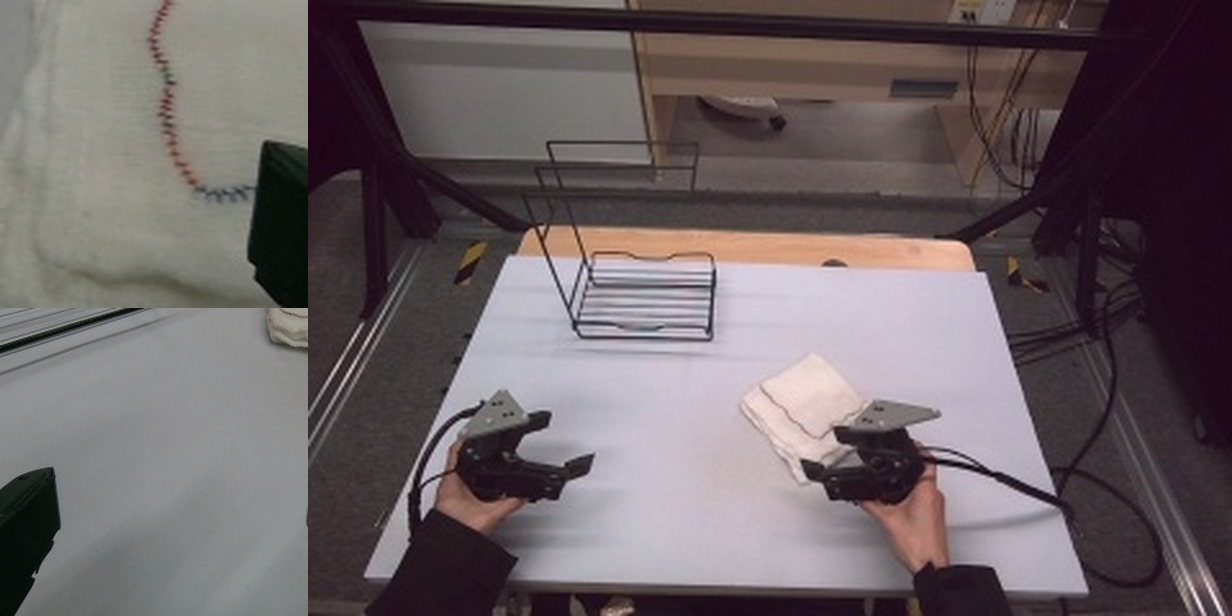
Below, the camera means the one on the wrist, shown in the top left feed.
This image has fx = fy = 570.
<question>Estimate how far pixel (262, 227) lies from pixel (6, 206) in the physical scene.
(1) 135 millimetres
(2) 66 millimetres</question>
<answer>(2) 66 millimetres</answer>
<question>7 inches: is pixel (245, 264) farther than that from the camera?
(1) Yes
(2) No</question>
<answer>(2) No</answer>
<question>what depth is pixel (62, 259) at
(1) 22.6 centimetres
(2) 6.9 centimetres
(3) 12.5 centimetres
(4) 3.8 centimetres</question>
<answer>(3) 12.5 centimetres</answer>
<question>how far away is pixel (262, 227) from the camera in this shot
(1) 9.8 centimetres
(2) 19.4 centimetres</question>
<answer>(1) 9.8 centimetres</answer>
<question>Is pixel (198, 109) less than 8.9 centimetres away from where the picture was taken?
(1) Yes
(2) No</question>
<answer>(2) No</answer>
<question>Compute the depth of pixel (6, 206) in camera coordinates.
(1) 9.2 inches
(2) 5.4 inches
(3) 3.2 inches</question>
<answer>(2) 5.4 inches</answer>
